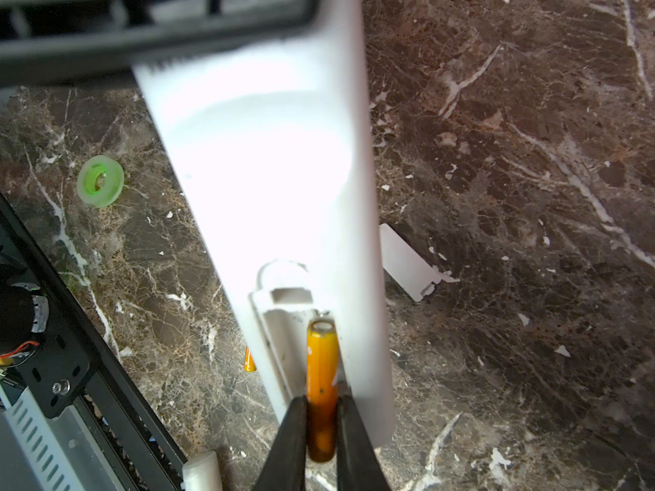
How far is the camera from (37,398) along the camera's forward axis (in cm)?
25.8

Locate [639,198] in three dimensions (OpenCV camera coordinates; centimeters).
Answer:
(21.0, -3.0, 19.3)

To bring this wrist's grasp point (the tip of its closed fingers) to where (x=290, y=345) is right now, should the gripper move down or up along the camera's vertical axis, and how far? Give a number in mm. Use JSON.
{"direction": "up", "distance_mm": 22}

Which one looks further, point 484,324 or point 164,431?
point 164,431

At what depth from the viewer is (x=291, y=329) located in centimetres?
9.0

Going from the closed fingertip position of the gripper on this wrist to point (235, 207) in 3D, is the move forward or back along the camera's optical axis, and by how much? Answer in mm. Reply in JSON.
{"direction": "back", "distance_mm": 26}

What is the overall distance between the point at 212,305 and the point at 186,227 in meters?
0.079

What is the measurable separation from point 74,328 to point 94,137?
0.663ft

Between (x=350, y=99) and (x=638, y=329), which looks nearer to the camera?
(x=350, y=99)

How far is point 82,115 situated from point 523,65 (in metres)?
0.459

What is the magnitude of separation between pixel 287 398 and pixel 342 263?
57 millimetres

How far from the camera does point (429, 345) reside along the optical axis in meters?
0.203

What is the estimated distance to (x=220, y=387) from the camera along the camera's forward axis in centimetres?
23.1

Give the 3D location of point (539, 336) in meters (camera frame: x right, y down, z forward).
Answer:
(0.144, 0.059, 0.190)

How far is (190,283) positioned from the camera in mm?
255

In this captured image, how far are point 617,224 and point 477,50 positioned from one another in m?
0.160

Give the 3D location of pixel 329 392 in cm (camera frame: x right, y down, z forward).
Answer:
(0.0, 4.2, 8.3)

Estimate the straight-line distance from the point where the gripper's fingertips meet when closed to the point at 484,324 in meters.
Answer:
0.156

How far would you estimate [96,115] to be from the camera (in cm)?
32.2

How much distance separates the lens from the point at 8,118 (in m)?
0.357

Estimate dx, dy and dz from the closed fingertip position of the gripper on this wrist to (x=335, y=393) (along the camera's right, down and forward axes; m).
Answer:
(0.006, -0.011, -0.008)

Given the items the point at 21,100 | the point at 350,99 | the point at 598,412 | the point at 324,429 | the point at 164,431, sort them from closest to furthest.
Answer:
1. the point at 350,99
2. the point at 324,429
3. the point at 598,412
4. the point at 164,431
5. the point at 21,100

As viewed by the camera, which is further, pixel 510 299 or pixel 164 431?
pixel 164 431

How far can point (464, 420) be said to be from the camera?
190 millimetres

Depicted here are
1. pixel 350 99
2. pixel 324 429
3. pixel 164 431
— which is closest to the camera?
pixel 350 99

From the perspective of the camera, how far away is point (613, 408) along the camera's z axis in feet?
0.574

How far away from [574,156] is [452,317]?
140mm
